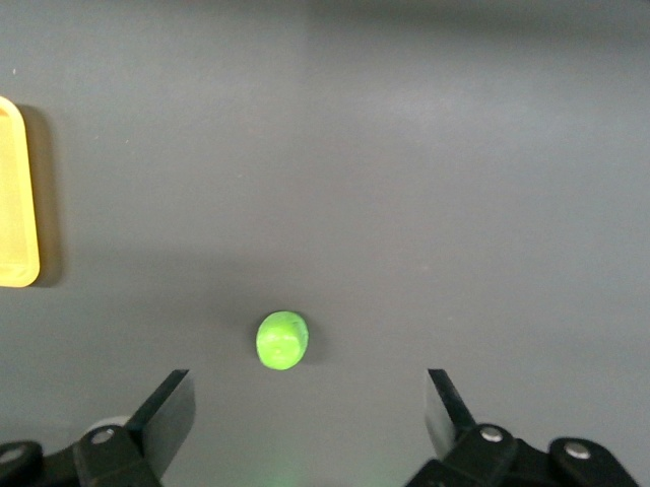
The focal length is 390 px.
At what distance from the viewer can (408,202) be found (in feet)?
1.799

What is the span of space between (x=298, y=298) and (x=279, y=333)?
71mm

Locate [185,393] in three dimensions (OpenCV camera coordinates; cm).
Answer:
(-5.2, 5.5, 14.4)

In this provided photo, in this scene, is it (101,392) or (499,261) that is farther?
(101,392)

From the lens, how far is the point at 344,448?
64.0cm

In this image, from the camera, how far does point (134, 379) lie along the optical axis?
0.628 meters

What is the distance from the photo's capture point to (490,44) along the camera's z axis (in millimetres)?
500

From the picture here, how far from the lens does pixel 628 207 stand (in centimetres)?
53.7

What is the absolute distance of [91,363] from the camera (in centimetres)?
62.5

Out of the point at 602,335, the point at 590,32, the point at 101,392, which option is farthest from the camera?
the point at 101,392

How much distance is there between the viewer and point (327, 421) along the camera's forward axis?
2.067 feet

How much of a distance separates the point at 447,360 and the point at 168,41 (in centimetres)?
60.2

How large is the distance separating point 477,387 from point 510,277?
0.181m

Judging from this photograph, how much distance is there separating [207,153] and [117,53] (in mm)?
175

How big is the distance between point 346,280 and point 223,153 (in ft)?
0.821

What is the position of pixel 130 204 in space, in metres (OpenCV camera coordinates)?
(-0.285, -0.059, 0.565)

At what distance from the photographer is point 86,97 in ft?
1.755

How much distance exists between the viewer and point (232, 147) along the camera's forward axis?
1.779 feet

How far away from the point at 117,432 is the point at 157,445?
0.050 ft

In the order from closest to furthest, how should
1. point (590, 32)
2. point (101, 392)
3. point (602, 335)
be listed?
point (590, 32) → point (602, 335) → point (101, 392)

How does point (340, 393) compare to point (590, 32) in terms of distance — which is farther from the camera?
point (340, 393)

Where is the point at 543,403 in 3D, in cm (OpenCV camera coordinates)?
(33.7, 24.7, 60.7)

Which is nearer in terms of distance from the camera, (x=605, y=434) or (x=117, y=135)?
(x=117, y=135)
